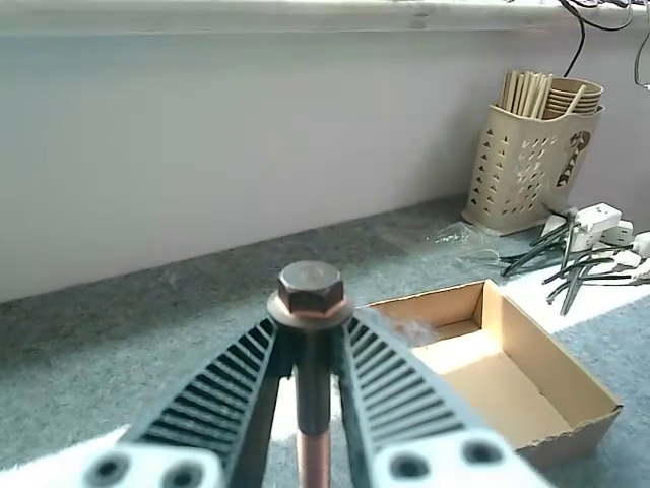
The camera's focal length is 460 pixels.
[request] the depth at the beige slotted holder at column 530, row 153?
[A] 13.1 cm
[B] 55.9 cm
[C] 27.0 cm
[D] 115.6 cm
[reply] B
[request] Which lies at the greater depth: the bolt at column 310, row 295 or the box at column 554, row 381?
[A] the bolt
[B] the box
[reply] B
[request] What's the range from the camera to the spot at column 631, row 282?
[A] 34.3 cm
[B] 21.8 cm
[C] 53.8 cm
[D] 13.9 cm
[reply] C
[request] i need the depth for the spot at column 114, row 474
[A] 7.2 cm
[B] 1.8 cm
[C] 2.9 cm
[D] 4.6 cm
[reply] A
